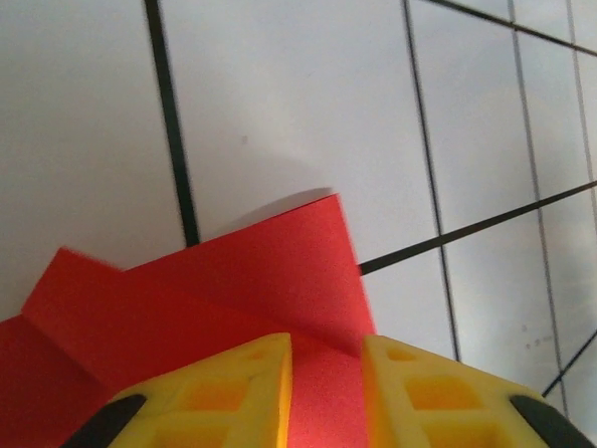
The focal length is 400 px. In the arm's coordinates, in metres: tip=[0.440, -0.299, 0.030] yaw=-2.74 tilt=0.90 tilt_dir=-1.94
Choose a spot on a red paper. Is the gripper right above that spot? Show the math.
Red paper: at (251, 277)
Where the gripper would land: (281, 342)
Gap right in the image ≈ -0.011 m
Gap up in the image ≈ 0.018 m
Image right, in the arm's axes = (cos(yaw), sin(yaw)) = (cos(-2.74), sin(-2.74)) = (-0.920, -0.391)
Image up, in the arm's axes = (-sin(yaw), cos(yaw)) = (0.391, -0.920)
Move = gap right × image right + gap up × image up = -0.011 × (-0.920, -0.391) + 0.018 × (0.391, -0.920) = (0.017, -0.012) m
Goal = tip + move = (0.440, -0.299) + (0.017, -0.012) = (0.457, -0.311) m
Distance to move = √(0.017² + (-0.012)²) = 0.021 m
Lined up (within 0.02 m)? 0.021 ≥ 0.02, so no
